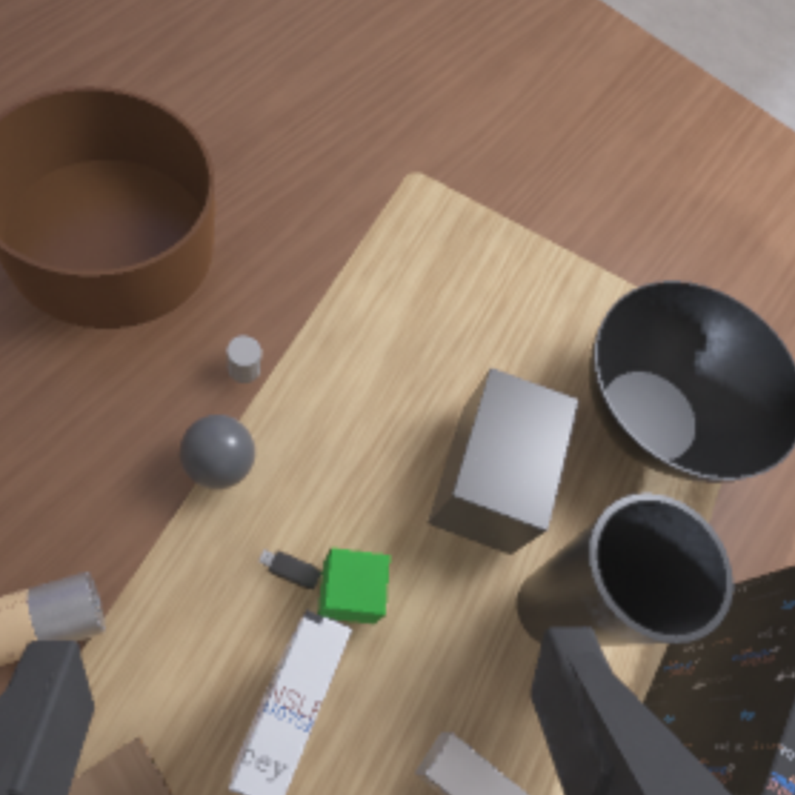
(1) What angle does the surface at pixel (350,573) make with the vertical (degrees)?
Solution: 90
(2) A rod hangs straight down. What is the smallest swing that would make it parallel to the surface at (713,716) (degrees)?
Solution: 0
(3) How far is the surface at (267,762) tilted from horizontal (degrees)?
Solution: 0
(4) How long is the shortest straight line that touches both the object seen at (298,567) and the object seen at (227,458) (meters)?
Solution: 0.040
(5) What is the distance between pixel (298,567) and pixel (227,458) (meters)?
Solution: 0.073
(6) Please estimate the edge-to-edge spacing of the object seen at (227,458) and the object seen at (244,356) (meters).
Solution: 0.036
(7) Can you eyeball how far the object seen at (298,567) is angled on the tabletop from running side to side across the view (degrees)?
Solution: 20
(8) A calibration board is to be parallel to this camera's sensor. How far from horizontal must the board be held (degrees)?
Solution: 30
